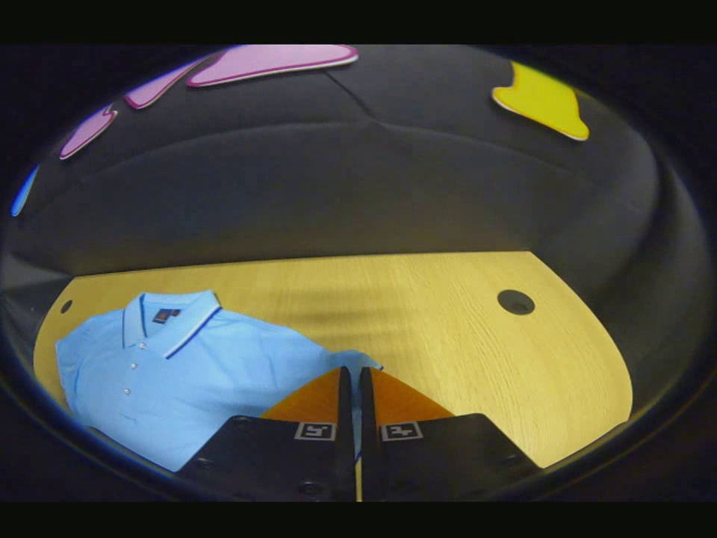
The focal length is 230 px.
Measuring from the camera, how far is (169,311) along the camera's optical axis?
213mm

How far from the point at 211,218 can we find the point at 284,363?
0.742ft

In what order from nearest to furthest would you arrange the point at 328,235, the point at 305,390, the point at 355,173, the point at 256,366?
the point at 305,390 → the point at 256,366 → the point at 355,173 → the point at 328,235

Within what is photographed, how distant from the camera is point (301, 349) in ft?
0.62

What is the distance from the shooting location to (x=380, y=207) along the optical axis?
0.27m

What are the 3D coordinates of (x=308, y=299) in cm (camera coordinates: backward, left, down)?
(-25.5, 5.7, 3.9)

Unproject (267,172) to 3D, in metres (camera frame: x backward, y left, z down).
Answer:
(-0.210, 0.098, -0.122)

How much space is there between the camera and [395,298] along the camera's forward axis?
25.6cm

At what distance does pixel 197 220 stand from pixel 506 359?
41.9 centimetres

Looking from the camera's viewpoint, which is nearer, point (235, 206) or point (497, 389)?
point (497, 389)

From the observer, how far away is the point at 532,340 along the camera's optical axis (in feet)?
0.61

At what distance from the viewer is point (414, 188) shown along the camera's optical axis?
24.9 cm

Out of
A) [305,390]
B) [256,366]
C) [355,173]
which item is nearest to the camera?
[305,390]

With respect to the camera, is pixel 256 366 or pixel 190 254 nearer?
pixel 256 366

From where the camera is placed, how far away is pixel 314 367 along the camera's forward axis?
172 millimetres

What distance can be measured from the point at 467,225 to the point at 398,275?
0.470 ft

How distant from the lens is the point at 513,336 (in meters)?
0.20

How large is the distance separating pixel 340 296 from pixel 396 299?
6.5cm

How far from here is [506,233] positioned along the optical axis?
0.32m

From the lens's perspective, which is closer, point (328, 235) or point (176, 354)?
point (176, 354)

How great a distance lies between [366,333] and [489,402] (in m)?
0.15

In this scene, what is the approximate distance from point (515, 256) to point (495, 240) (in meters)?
0.06

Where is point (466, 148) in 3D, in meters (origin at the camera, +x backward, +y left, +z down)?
(-0.201, -0.127, -0.166)
